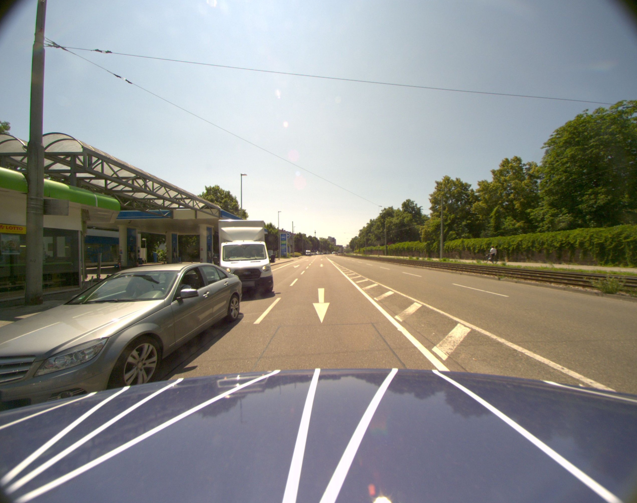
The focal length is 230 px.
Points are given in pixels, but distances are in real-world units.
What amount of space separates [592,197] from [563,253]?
16.8 ft

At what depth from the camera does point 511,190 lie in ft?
119

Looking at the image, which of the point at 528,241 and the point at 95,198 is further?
the point at 528,241

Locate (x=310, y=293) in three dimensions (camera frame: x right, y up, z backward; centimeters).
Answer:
(-31, -173, -930)

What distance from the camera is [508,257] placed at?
25.9 meters

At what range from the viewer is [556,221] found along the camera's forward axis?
21614mm

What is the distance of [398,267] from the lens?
22628mm

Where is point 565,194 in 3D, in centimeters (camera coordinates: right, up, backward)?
(2356, 544, -2198)

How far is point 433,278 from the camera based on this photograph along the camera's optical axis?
13142 millimetres

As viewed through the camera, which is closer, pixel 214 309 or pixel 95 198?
pixel 214 309

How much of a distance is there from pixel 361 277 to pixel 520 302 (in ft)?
26.7

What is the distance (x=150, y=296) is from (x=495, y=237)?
36.7 metres

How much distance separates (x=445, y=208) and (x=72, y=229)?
48.3m

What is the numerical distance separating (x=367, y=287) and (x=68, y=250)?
16.5 metres

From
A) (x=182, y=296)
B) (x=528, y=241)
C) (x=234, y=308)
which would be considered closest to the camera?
(x=182, y=296)

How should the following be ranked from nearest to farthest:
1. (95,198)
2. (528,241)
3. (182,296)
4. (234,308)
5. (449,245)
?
(182,296), (234,308), (95,198), (528,241), (449,245)

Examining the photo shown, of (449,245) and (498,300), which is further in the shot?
(449,245)

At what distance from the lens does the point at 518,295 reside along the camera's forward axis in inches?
329

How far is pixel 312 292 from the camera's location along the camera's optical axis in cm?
961

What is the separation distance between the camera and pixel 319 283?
12.4m

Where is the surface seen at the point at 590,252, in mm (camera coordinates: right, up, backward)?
(21339, -112, -17985)

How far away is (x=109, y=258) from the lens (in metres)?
29.2

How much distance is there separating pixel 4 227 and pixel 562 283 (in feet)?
74.2
